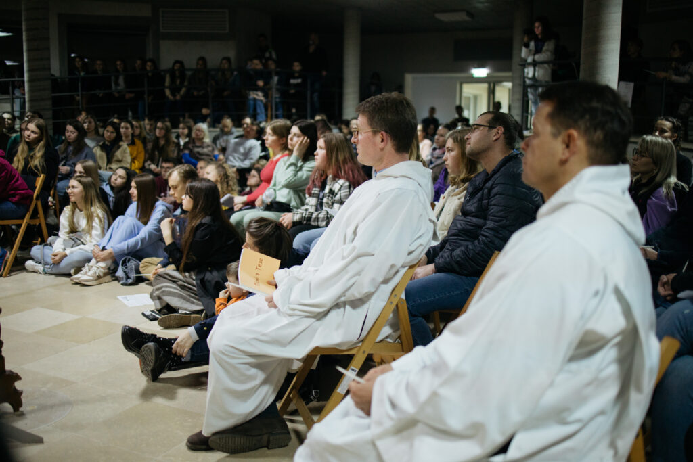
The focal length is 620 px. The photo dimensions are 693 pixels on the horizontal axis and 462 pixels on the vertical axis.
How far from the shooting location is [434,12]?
12961 mm

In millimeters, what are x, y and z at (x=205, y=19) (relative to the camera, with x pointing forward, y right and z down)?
(12891, -2924, -4376)

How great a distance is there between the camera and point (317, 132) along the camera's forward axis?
17.1 ft

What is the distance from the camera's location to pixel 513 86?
1223cm

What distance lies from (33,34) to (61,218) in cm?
451

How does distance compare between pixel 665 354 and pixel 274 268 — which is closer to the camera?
pixel 665 354

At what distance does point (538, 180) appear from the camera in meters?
1.39

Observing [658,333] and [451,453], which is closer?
[451,453]

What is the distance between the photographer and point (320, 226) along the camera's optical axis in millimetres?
4484

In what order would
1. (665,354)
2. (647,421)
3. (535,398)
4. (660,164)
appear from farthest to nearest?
1. (660,164)
2. (647,421)
3. (665,354)
4. (535,398)

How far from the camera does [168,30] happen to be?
42.0 feet

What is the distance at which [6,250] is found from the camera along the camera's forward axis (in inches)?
230

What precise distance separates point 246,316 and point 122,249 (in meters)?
3.17

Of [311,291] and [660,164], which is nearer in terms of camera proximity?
[311,291]

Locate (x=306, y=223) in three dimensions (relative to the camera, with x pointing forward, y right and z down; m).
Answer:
(4.54, -0.29, -0.05)

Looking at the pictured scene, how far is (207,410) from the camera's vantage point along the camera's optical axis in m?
2.46

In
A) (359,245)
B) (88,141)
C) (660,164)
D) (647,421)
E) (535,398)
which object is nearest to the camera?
(535,398)

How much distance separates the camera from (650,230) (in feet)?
11.9

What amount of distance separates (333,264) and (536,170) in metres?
1.10

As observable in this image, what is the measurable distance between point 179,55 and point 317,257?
38.1ft

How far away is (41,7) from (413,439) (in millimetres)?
9529

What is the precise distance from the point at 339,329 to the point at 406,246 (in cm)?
41

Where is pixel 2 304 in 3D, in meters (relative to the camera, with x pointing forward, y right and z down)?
(4.74, -2.62, 0.56)
